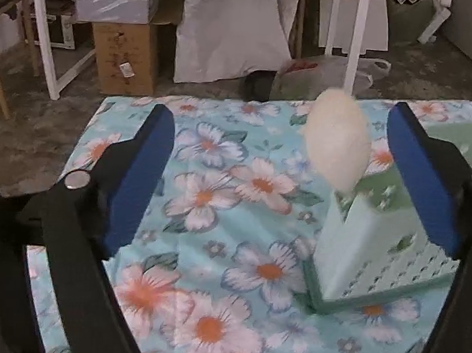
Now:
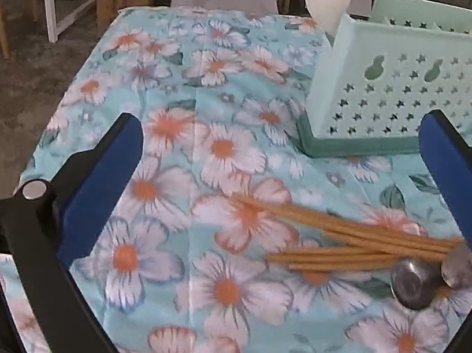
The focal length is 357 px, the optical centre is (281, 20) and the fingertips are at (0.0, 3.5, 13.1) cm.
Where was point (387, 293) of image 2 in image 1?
out of view
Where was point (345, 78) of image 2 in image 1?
[362, 257]
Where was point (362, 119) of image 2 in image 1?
[384, 278]
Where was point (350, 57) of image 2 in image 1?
[370, 244]
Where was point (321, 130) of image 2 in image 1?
[333, 294]
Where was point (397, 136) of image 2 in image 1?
[428, 279]
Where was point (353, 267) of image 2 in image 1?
out of view
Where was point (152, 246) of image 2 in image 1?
out of view
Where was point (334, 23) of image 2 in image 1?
[347, 189]
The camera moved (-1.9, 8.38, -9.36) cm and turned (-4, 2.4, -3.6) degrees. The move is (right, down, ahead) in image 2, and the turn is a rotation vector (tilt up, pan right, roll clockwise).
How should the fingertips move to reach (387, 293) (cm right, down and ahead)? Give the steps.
Same point in image 1: out of view, so can't triangulate
Depth by eye: about 17.5 cm
Right of the camera: about 7.0 cm
Down from the camera: about 18.1 cm
From the fingertips = (right, down, depth) - fingertips = (7.0, 18.1, 17.5) - (0.0, 3.5, 13.1) = (7.0, 14.6, 4.4) cm
Between the fingers? no
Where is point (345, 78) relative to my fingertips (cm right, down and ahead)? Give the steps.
Same point in image 1: (362, 257)
Lens distortion: too large to triangulate
Depth by eye: about 27.3 cm
Right of the camera = (x - centre x) * depth / focal length = (345 - 281) * 27.3 / 357 = 4.9 cm
Down from the camera = (y - centre y) * depth / focal length = (78 - 20) * 27.3 / 357 = 4.4 cm
From the fingertips = (right, down, depth) - fingertips = (4.9, 4.4, 27.3) - (0.0, 3.5, 13.1) = (4.9, 0.9, 14.2) cm
Between the fingers? no
